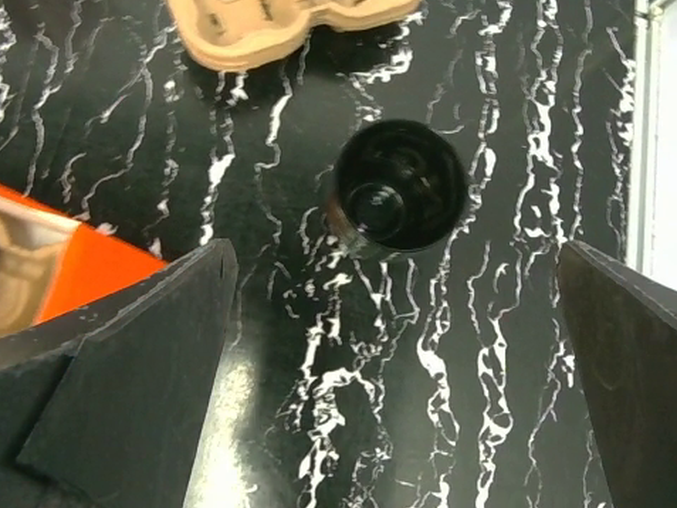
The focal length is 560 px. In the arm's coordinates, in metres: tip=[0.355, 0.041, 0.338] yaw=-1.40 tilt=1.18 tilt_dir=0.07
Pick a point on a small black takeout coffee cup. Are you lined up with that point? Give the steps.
Small black takeout coffee cup: pixel (400, 188)
Spot straight below the gripper: (307, 319)
Gap right in the image ≈ 0.064 m
Gap up in the image ≈ 0.098 m
Image right, in the arm's axes = (cos(yaw), sin(yaw)) = (cos(-1.40), sin(-1.40)) = (0.170, -0.985)
Image up, in the arm's axes = (-sin(yaw), cos(yaw)) = (0.985, 0.170)
Move = gap right × image right + gap up × image up = 0.064 × (0.170, -0.985) + 0.098 × (0.985, 0.170) = (0.107, -0.046) m
Target = tip + move = (0.355, 0.041) + (0.107, -0.046) = (0.462, -0.005) m
Distance to move = √(0.107² + (-0.046)²) = 0.116 m
Lined up (within 0.02 m)? 0.116 ≥ 0.02, so no
